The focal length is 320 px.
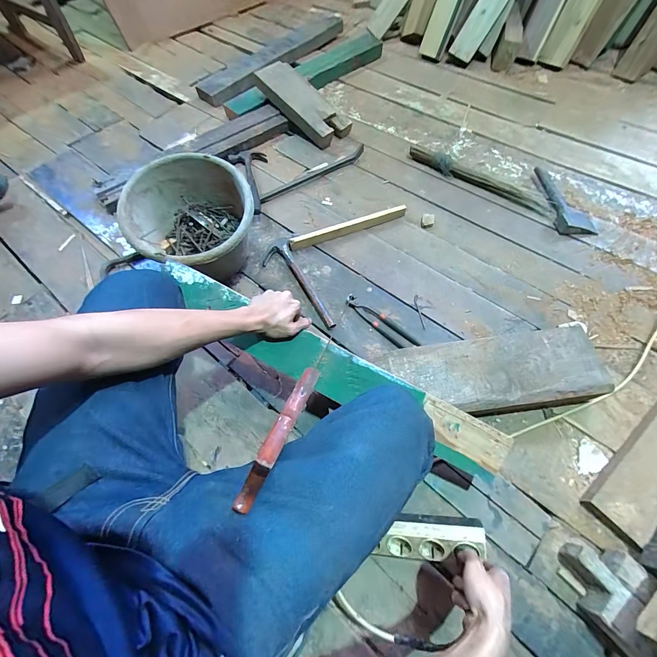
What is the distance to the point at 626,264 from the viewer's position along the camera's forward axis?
805 millimetres

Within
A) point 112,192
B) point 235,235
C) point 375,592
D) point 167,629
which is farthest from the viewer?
point 112,192

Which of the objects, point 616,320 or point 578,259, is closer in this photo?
point 616,320

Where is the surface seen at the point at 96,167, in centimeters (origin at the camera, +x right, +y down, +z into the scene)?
(-79.5, -55.7, 111.6)

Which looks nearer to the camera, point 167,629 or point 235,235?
point 167,629

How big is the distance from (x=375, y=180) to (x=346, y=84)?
0.585m

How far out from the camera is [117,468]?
40.3 centimetres

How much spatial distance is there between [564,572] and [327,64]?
5.328ft

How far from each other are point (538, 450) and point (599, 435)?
13.3 cm

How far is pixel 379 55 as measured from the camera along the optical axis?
4.316ft

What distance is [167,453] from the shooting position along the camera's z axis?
0.434m

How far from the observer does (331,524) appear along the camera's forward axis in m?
0.377

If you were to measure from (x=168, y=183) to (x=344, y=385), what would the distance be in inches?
26.44

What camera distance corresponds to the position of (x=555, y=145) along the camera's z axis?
3.367ft

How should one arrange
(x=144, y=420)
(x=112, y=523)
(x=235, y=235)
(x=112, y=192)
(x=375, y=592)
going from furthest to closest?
(x=112, y=192) > (x=235, y=235) > (x=375, y=592) > (x=144, y=420) > (x=112, y=523)

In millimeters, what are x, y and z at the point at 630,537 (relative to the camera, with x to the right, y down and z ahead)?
(538, 371, 564)

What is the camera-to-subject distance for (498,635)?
0.377m

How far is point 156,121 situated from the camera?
1.253 meters

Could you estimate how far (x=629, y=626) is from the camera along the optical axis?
492 millimetres

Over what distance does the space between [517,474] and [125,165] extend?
1442 millimetres

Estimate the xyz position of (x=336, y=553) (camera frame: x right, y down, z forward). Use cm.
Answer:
(1.0, 25.2, 37.0)

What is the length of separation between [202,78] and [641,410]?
1.867m
